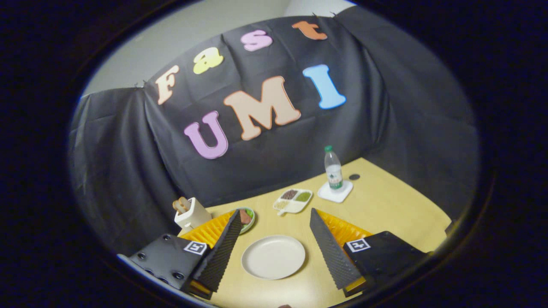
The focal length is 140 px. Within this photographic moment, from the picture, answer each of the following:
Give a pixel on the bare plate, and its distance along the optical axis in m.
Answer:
(273, 257), 0.333 m

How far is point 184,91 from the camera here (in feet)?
2.276

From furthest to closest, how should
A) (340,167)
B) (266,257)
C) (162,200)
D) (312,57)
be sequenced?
(162,200)
(312,57)
(340,167)
(266,257)

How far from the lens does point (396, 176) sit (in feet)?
2.272

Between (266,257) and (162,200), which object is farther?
(162,200)

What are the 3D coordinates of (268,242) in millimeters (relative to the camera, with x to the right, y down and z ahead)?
(-29, 322, 399)

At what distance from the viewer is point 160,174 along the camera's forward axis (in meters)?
0.824

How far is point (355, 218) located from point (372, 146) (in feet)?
2.008

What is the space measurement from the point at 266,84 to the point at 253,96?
107 mm

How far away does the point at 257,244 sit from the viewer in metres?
0.390

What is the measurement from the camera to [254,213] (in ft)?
2.063

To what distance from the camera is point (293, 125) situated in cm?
76.6

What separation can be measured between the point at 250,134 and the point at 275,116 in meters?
0.185

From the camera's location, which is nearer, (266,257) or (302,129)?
(266,257)

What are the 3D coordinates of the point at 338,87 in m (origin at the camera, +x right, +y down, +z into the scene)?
(0.364, -0.484, 0.664)

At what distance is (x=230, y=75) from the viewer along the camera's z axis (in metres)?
0.668

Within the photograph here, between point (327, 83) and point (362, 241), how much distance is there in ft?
2.819

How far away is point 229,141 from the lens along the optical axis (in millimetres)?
807
